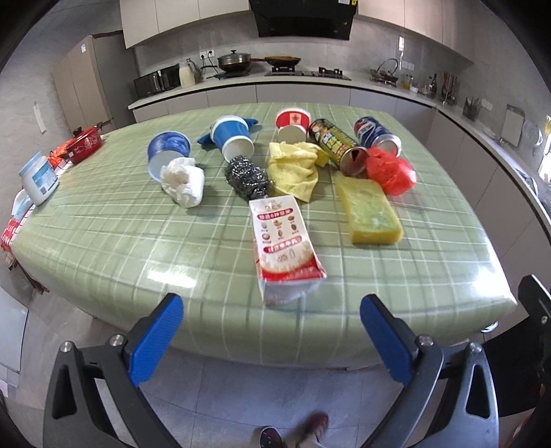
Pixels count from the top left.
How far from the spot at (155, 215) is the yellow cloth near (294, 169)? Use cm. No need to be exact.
21 cm.
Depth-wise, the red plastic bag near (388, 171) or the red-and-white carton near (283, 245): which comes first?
The red-and-white carton.
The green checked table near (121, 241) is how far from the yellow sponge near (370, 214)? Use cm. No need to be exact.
32 cm.
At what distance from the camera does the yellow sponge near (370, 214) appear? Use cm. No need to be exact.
22 cm.
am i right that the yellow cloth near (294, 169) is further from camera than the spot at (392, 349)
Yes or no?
Yes.
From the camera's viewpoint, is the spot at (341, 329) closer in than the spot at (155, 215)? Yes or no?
Yes.
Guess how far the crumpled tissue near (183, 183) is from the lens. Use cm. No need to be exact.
25 cm.
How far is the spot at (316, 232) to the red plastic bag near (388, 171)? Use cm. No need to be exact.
14 cm.
